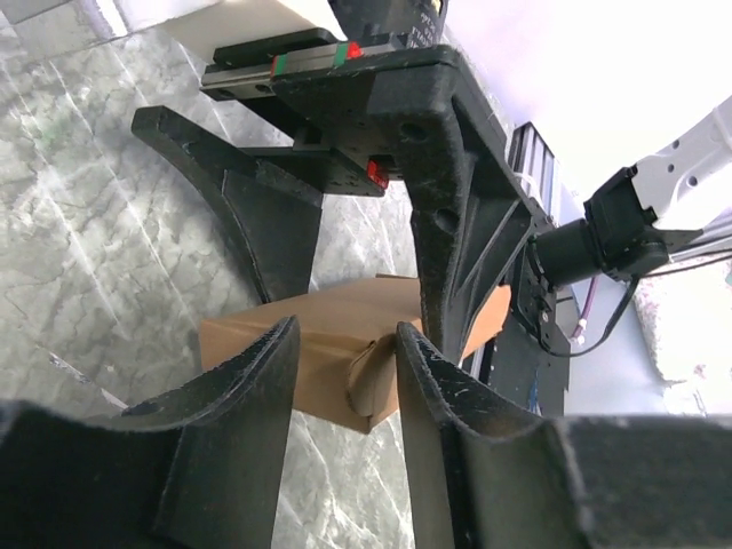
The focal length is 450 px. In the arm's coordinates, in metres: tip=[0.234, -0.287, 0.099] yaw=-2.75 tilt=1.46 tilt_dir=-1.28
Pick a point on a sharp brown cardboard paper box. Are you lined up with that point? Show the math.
Sharp brown cardboard paper box: at (347, 374)
Where the gripper would land if lowered vertically: (344, 331)
Offset right in the picture ≈ 0.000 m
Offset up in the picture ≈ -0.015 m
Picture right, in the arm's axes = (cos(yaw), sin(yaw)) = (cos(-2.75), sin(-2.75)) = (-0.924, -0.382)
Picture up, in the arm's axes = (-sin(yaw), cos(yaw)) = (0.382, -0.924)
Move = offset right · picture right + offset up · picture up = 0.000 · (-0.924, -0.382) + (-0.015) · (0.382, -0.924) = (-0.006, 0.014) m
Goal = tip + move = (0.234, -0.287) + (-0.006, 0.014) = (0.228, -0.273) m
Distance to move = √((-0.006)² + 0.014²) = 0.015 m
Lined up (within 0.02 m)? 0.015 < 0.02, so yes
